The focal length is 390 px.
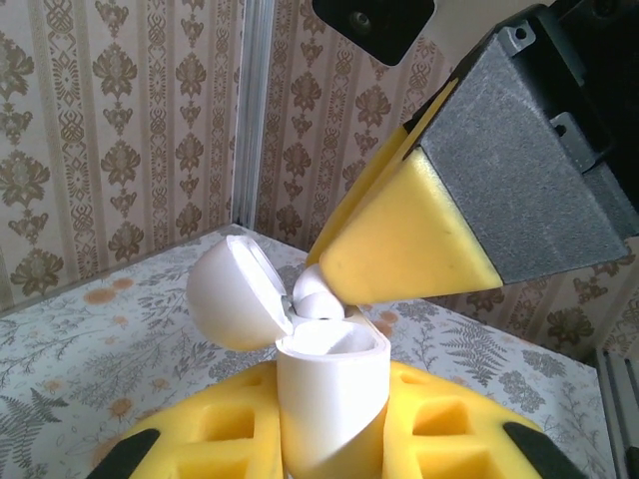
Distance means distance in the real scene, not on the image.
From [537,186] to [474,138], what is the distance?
18 mm

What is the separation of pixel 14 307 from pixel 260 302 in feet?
2.053

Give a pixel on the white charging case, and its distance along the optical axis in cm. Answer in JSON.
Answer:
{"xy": [329, 369], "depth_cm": 6.2}

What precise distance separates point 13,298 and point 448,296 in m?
0.692

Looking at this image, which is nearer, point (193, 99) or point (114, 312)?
point (114, 312)

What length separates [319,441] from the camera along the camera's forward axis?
6.4 centimetres

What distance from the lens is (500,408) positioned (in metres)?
0.066

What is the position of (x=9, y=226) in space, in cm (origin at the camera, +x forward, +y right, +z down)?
(49.6, -40.4, -1.8)

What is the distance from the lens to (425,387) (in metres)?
0.073

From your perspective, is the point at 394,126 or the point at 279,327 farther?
the point at 394,126

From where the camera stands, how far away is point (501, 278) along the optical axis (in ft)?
0.271

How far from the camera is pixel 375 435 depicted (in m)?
0.066

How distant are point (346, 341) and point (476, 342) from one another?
57.9 cm

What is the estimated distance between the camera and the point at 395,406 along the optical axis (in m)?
0.067

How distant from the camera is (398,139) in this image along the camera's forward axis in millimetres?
133

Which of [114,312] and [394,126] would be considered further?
[394,126]

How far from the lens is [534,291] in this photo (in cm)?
65.0

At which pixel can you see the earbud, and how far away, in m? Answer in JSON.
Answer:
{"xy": [318, 289], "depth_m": 0.095}

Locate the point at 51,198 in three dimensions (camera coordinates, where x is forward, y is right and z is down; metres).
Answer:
(0.531, -0.375, -0.058)
